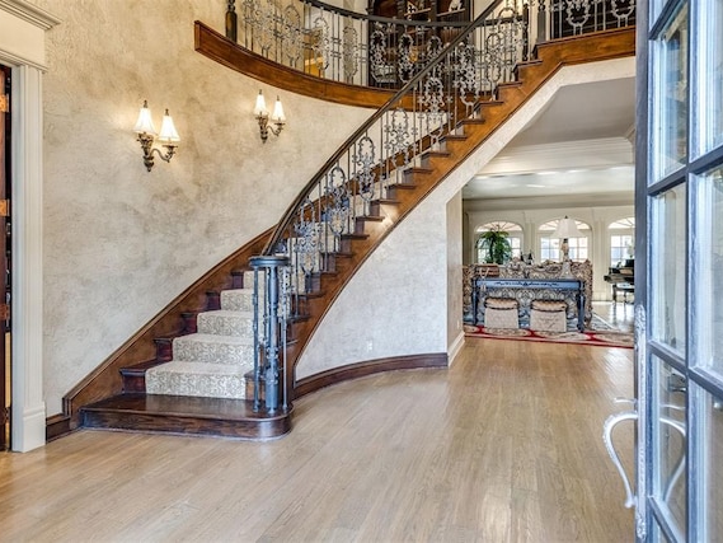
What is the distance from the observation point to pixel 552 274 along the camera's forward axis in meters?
7.45

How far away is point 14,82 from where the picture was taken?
2.73m

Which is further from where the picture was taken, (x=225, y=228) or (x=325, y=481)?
(x=225, y=228)

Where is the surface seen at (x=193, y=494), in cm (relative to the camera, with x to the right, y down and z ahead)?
(-83, 111, 223)

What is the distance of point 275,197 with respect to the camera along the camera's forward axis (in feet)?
16.4

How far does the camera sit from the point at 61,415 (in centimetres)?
300

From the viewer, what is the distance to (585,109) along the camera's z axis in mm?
5135

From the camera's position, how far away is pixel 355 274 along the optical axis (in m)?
4.34

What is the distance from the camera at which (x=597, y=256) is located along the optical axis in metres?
12.5

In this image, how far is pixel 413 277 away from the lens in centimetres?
463

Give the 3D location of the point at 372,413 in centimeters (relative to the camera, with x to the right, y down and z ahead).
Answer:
(9, 108, 337)

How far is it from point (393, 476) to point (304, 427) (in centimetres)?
93

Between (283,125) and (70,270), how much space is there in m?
2.75

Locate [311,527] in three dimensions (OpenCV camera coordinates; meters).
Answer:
(-0.21, 1.11, 1.94)

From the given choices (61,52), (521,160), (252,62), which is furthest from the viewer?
(521,160)

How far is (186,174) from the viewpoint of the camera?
4056mm

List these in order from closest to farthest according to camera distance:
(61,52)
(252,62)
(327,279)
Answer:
(61,52)
(327,279)
(252,62)

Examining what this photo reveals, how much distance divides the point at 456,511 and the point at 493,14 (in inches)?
279

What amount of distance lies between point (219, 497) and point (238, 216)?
3050mm

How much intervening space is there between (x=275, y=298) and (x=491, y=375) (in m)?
2.47

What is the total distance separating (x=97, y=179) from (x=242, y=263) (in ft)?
5.68

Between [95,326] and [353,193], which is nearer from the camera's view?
[95,326]

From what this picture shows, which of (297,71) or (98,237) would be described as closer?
(98,237)
